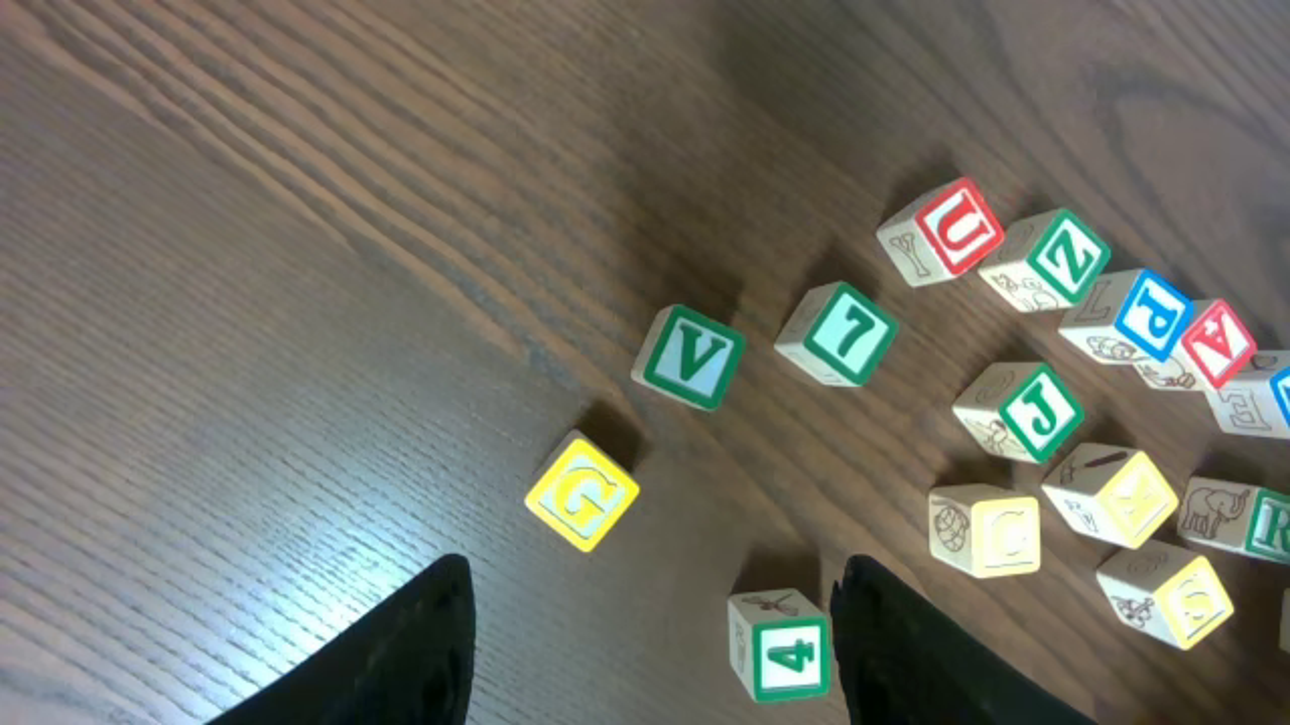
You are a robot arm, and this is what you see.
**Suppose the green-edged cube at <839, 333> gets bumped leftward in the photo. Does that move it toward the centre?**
Yes

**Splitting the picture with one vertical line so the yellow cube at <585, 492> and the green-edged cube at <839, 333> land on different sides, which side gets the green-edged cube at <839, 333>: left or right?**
Right

